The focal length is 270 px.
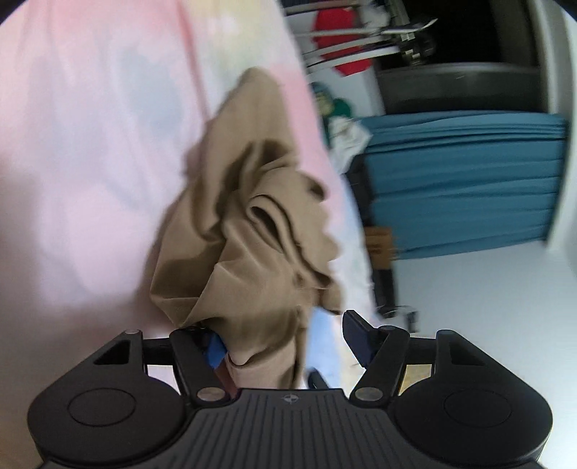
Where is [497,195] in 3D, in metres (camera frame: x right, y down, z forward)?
(1.694, -0.449, 1.653)

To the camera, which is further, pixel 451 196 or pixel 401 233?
pixel 401 233

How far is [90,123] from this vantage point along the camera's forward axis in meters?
0.098

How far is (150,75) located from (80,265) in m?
0.130

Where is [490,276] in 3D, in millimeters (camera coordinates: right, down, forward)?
(1710, 220, 1796)

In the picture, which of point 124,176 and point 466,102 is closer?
point 124,176

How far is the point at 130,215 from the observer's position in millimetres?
126

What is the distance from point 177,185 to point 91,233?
7.3cm

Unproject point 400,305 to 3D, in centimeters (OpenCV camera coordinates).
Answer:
(90.9, 44.1, 202.2)

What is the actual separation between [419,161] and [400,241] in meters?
0.773

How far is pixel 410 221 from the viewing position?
2.025 m

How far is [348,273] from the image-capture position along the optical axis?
722 mm

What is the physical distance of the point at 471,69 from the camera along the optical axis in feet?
3.922

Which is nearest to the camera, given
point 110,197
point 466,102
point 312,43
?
point 110,197

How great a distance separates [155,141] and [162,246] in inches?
2.66

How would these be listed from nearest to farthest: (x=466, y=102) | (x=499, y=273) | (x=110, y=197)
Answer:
1. (x=110, y=197)
2. (x=466, y=102)
3. (x=499, y=273)

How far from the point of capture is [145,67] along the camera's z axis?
0.419 ft

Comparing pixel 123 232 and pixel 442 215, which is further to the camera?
pixel 442 215

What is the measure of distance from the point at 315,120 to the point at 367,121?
4.048 feet

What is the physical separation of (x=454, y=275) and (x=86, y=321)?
2.420 meters

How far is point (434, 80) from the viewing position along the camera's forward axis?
1367 mm

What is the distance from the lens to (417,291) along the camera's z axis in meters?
2.045

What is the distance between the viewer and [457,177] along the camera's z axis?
1672 millimetres
